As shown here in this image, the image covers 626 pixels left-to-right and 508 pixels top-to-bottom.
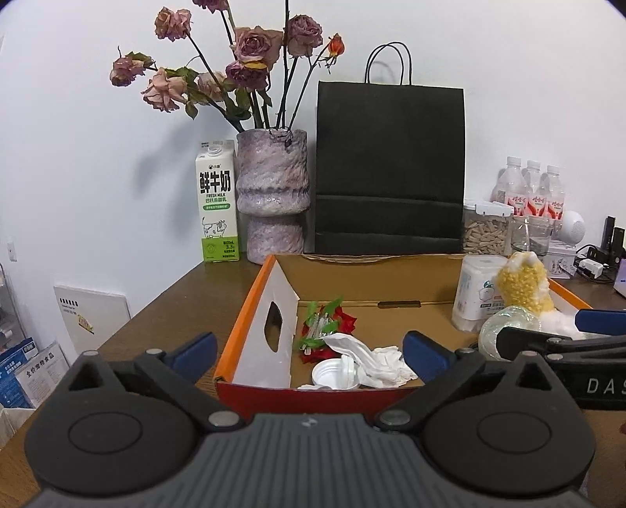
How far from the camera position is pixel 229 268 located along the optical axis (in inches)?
20.41

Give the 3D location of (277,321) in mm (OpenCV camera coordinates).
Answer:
(-32, 57, 277)

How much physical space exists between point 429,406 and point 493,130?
0.649 metres

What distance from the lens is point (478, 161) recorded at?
0.525 metres

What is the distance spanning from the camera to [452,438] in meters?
0.048

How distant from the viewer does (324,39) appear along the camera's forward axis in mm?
477

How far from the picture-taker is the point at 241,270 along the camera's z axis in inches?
20.18

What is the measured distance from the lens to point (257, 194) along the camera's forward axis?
481 millimetres

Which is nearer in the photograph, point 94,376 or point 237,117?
point 94,376

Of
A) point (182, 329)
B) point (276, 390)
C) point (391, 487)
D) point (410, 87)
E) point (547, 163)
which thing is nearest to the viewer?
point (391, 487)

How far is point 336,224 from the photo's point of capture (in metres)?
0.493

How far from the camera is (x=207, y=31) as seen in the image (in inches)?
19.22

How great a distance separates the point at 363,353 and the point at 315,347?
4.9 cm

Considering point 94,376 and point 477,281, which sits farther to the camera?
point 477,281

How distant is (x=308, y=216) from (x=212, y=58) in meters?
0.432

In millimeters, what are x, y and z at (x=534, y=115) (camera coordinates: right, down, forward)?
(513, -336, 460)

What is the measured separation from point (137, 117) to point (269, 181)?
0.449 m

